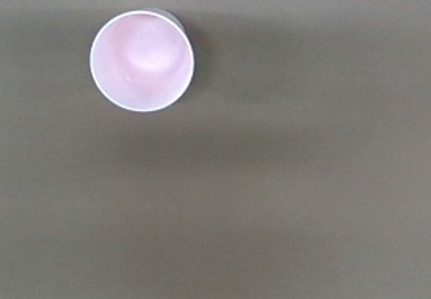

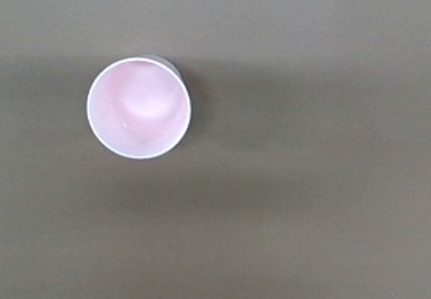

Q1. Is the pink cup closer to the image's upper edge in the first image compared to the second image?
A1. Yes

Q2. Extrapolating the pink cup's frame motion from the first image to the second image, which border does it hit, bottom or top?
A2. Bottom

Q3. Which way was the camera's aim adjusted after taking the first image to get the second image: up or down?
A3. Up

